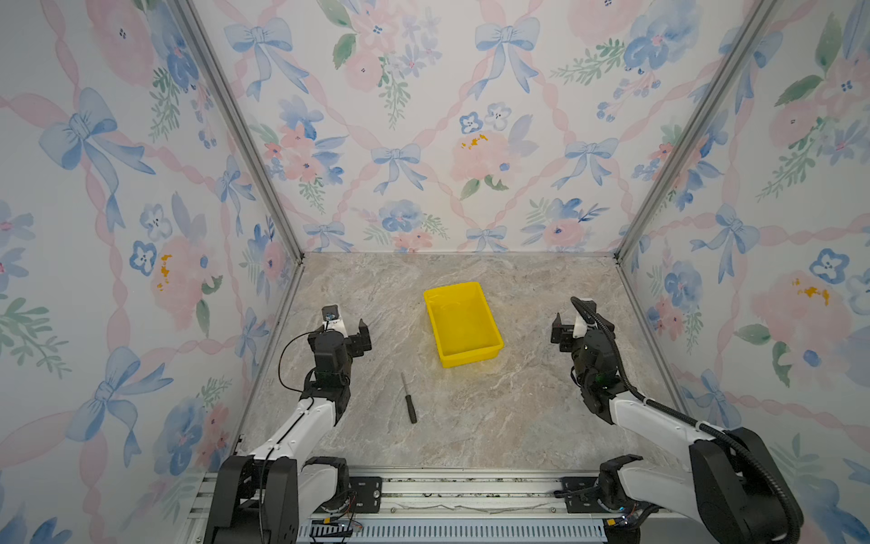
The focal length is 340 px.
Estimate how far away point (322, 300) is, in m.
1.10
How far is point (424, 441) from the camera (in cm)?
83.3
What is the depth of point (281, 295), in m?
1.18
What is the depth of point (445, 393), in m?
0.91
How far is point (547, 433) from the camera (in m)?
0.85
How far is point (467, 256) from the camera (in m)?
1.22
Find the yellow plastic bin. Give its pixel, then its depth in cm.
(470, 334), 100.1 cm
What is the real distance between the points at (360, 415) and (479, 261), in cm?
64.2
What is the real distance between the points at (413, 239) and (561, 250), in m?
0.55
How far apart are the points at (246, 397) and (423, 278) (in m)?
0.63
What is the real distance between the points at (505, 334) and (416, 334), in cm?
26.8
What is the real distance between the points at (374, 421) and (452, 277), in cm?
52.9
